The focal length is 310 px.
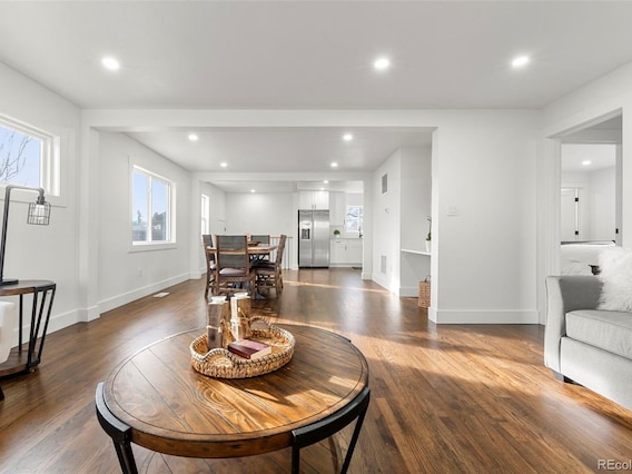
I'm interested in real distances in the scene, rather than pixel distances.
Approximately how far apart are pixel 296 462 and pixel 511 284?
3425mm

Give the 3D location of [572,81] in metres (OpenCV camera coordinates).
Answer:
(2.29, -1.39, 2.80)

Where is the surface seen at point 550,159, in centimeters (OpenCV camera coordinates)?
(250, -83, 335)

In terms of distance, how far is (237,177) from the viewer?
22.1 feet

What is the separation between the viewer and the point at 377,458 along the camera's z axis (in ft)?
4.30

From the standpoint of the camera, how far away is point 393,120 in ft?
11.1

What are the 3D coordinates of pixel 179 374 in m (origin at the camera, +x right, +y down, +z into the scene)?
(-0.48, 0.48, 1.09)

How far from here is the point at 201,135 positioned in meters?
4.22

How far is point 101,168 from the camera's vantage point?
3684 millimetres

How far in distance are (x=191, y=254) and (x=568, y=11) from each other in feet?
21.7

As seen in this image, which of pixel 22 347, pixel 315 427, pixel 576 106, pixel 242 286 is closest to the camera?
pixel 315 427

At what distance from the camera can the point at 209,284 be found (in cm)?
487

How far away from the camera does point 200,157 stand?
5.41 metres

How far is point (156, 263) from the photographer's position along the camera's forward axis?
202 inches

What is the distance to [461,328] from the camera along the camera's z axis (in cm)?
324

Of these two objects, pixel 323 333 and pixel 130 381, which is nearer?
pixel 130 381

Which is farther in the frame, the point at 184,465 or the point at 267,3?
the point at 267,3

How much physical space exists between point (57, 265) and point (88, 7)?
7.73 ft

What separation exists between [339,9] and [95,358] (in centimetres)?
294

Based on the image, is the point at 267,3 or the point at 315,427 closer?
the point at 315,427

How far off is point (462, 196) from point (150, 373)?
131 inches

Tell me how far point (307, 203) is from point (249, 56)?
6549 mm

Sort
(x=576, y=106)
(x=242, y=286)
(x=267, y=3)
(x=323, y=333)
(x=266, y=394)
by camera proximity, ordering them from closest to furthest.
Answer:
1. (x=266, y=394)
2. (x=323, y=333)
3. (x=267, y=3)
4. (x=576, y=106)
5. (x=242, y=286)
